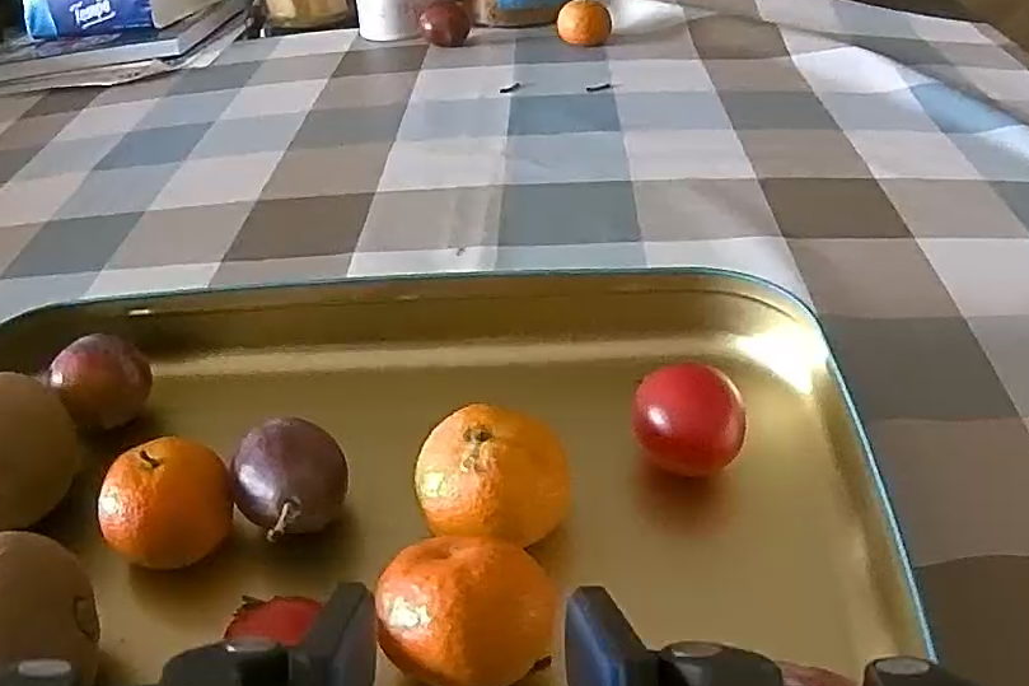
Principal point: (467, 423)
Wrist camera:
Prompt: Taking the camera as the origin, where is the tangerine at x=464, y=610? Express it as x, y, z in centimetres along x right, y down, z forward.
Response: [-0.2, 5.5, 21.7]

